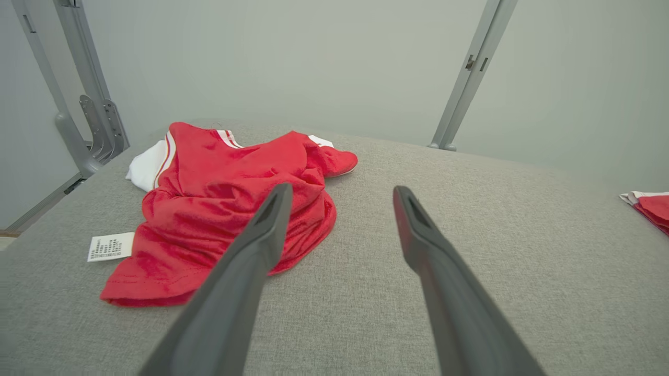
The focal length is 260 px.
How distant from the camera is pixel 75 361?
0.139m

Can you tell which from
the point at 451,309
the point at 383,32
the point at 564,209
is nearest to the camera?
the point at 451,309

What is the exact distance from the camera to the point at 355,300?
197 millimetres

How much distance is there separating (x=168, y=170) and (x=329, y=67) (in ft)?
1.458

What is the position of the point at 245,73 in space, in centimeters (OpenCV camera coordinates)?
(-20.4, -24.2, 57.5)

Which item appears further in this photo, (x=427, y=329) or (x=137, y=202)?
(x=137, y=202)

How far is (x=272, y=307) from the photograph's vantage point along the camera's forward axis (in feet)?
0.609

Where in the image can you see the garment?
[209,209]

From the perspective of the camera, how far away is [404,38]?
56.0cm

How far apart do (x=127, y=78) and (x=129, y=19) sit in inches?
5.16

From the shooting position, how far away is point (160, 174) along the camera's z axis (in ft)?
0.809

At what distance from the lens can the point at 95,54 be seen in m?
0.516

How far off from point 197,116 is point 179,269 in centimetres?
55.7

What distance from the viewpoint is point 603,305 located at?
0.223 meters

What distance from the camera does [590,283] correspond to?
241 mm

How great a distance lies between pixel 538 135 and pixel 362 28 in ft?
1.873

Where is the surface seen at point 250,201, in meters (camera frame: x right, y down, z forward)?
(-0.060, 0.016, 0.180)
